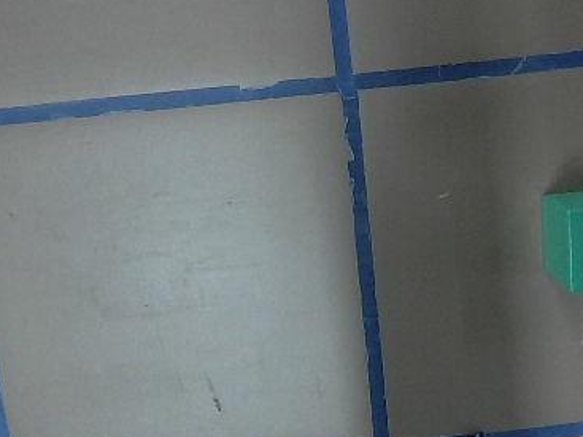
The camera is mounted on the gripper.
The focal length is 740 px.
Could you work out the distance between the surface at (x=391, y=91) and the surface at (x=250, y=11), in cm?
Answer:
9.3 cm
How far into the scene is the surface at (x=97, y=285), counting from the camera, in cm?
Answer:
Roughly 46.2 cm.
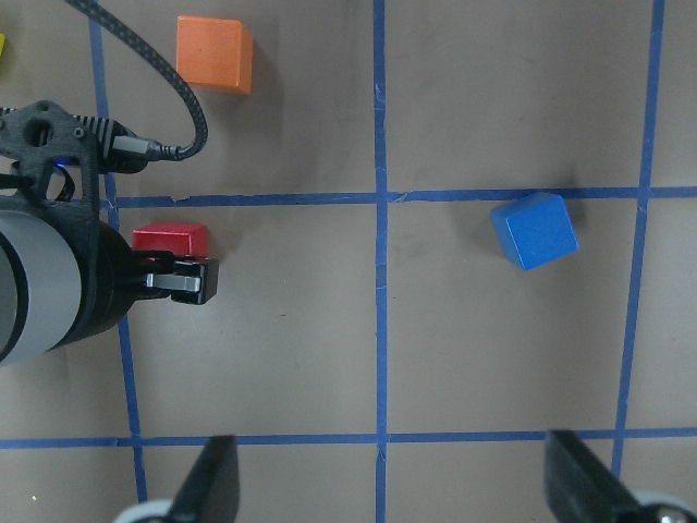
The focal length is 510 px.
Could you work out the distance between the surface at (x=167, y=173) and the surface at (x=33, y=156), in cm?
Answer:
20.0 cm
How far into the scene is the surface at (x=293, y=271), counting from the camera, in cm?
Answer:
Roughly 46.7 cm.
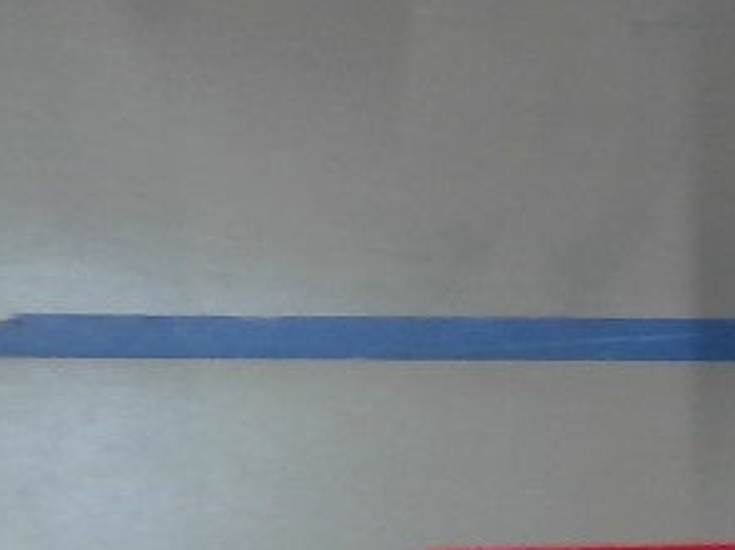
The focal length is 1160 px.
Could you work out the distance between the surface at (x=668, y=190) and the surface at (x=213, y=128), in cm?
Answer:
9.9 cm
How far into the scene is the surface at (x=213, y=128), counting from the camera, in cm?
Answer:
Roughly 25.7 cm.
